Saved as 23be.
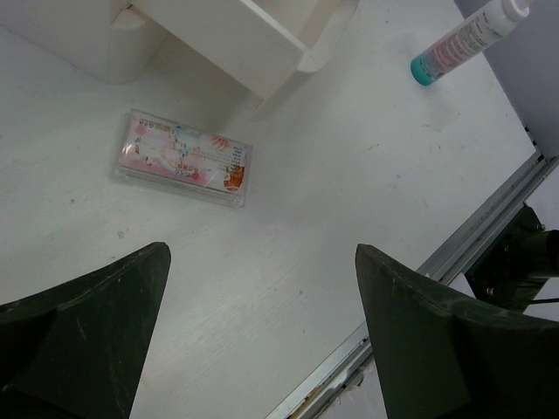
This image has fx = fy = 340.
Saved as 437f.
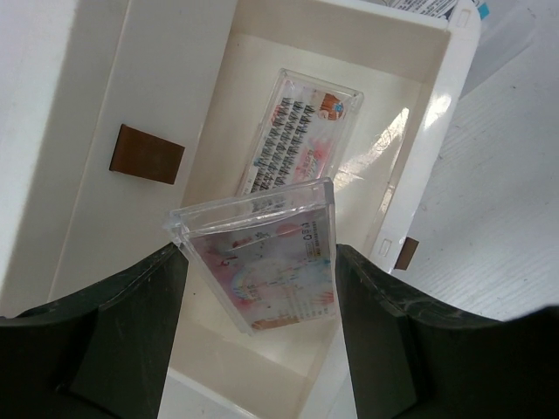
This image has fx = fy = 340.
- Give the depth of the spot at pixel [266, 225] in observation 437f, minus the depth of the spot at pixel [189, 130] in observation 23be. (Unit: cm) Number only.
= -18.4
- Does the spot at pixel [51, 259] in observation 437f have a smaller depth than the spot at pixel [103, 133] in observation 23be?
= Yes.
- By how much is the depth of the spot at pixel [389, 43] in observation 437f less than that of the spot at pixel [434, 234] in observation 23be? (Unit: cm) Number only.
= 23.8
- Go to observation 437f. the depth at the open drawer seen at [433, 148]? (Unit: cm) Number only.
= 17.4
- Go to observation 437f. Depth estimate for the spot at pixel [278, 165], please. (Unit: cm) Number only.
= 25.6
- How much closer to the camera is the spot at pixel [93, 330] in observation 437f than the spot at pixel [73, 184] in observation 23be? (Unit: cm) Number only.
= 20.2
